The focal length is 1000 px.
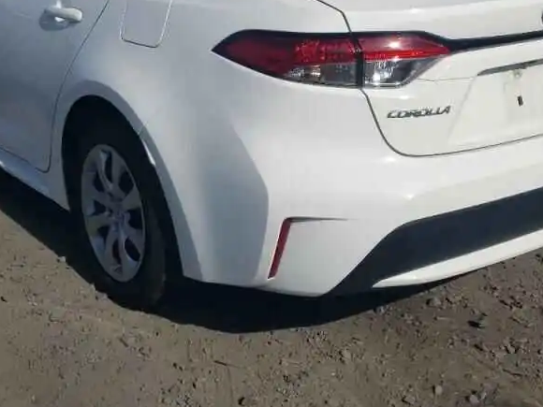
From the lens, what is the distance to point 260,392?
11.1 feet

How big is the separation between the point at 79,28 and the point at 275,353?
142 cm

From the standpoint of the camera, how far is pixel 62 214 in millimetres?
4876

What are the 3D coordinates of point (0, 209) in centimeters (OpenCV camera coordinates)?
(-134, 2, 495)

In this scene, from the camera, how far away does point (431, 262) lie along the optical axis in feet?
10.5

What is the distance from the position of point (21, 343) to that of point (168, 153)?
0.96m

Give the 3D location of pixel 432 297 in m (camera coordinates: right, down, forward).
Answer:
(0.64, 0.37, 4.02)

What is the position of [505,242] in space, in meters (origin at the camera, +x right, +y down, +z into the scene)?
(0.78, 0.13, 3.35)

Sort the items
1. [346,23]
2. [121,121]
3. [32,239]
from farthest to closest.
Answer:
[32,239], [121,121], [346,23]

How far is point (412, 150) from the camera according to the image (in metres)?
3.05

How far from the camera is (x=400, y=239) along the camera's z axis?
3.08m

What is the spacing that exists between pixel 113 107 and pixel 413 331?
4.53ft

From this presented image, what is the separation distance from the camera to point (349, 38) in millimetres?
2928

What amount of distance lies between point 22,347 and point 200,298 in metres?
0.71

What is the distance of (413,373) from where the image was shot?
3465mm

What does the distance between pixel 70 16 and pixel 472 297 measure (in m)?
1.93

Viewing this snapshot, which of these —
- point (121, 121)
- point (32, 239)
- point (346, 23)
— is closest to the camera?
point (346, 23)

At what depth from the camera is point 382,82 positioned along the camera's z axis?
9.73ft

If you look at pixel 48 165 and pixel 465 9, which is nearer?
pixel 465 9

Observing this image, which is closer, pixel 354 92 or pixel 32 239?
pixel 354 92

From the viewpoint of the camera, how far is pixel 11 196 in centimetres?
511

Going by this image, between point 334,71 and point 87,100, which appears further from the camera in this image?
point 87,100

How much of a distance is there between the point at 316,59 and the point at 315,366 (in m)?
1.15
